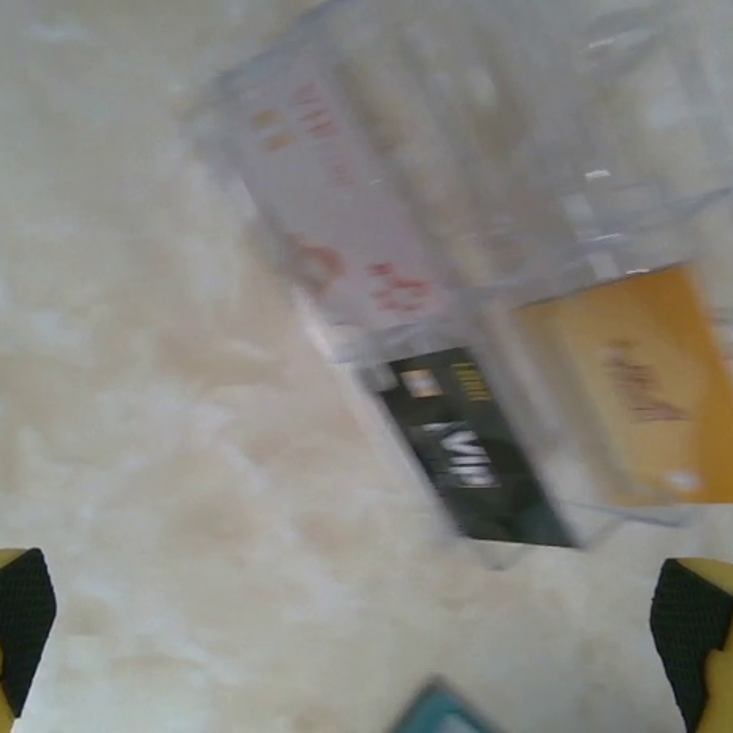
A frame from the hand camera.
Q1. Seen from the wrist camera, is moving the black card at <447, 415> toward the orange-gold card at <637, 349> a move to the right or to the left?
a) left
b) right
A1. b

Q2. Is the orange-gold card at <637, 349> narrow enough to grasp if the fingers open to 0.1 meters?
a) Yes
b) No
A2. a

